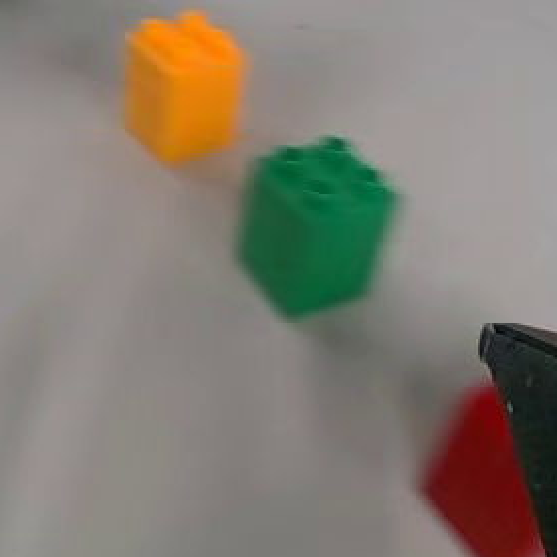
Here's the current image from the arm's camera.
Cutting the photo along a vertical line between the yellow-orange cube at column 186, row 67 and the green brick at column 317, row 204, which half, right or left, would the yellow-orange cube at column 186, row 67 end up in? left
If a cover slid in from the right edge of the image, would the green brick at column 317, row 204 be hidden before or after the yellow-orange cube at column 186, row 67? before
